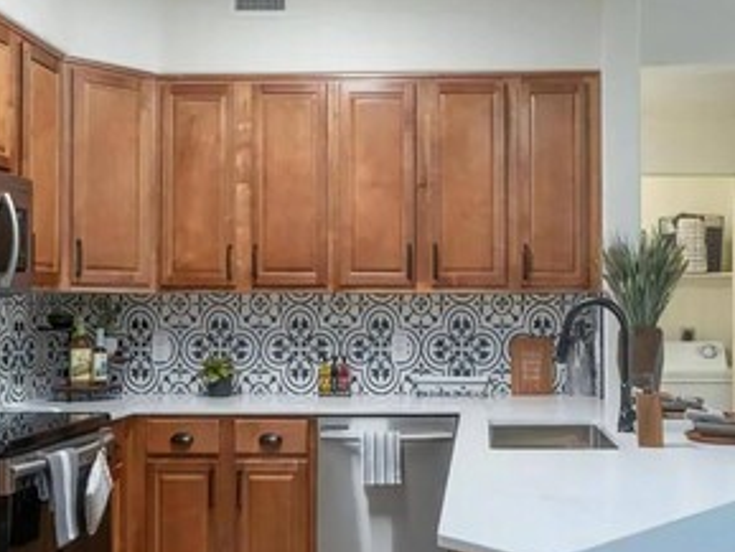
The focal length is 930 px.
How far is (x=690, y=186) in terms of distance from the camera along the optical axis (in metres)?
7.04

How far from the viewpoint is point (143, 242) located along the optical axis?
4070mm

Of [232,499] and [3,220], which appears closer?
[3,220]

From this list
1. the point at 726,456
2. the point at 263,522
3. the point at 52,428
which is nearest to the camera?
the point at 726,456

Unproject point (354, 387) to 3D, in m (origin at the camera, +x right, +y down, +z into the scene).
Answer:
(-0.05, 0.52, 4.28)

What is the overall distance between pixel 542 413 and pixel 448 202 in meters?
1.11

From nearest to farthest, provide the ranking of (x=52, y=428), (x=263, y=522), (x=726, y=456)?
(x=726, y=456)
(x=52, y=428)
(x=263, y=522)

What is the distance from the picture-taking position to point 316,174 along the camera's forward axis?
13.5 ft

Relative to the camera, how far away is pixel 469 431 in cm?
276

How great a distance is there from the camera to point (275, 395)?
429cm

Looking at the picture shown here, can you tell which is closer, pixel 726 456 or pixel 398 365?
pixel 726 456

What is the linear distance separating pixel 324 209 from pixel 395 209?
1.02ft

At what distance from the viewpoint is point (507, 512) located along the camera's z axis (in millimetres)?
1512

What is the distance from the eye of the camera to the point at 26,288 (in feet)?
10.7

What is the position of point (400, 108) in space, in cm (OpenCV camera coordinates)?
(15, -72, 409)

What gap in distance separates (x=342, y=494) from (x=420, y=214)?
1.25 meters

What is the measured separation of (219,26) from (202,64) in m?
0.19

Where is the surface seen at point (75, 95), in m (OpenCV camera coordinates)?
(-1.19, -0.73, 3.95)

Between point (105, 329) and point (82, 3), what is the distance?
1403 millimetres

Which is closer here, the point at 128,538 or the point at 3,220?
the point at 3,220

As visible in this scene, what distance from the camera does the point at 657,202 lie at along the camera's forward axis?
7.08 meters

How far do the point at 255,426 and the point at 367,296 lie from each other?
0.93 meters

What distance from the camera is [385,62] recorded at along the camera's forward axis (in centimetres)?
412
